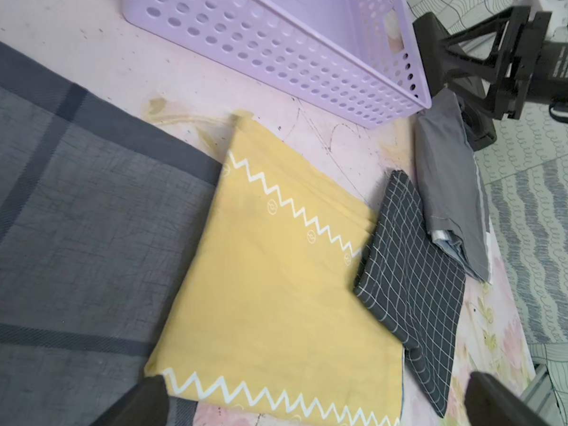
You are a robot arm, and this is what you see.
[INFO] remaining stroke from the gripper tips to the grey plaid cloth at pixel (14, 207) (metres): 0.081
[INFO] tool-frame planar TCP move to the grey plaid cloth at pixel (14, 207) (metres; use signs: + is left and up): (0.151, 0.019)
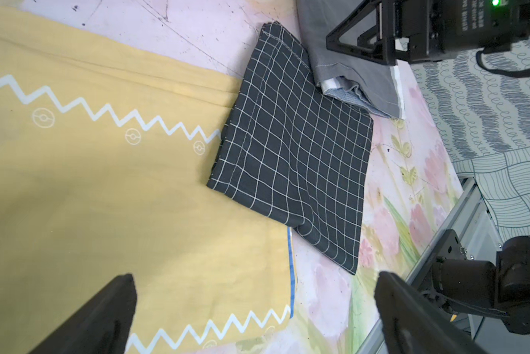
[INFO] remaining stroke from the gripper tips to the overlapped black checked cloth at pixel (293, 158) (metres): 0.165
